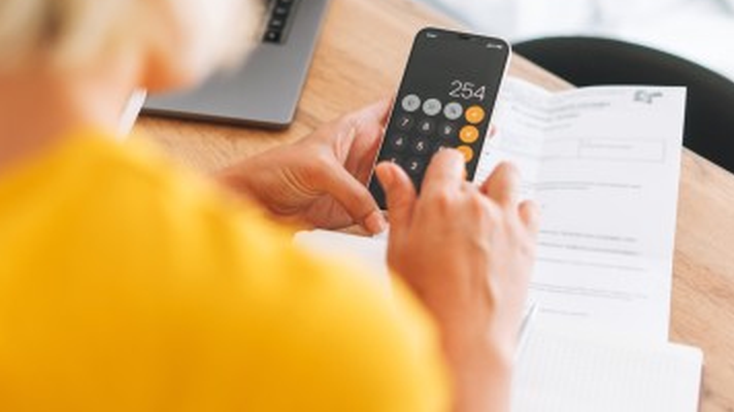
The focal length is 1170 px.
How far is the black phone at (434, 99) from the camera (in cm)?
85.8
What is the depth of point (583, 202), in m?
0.844
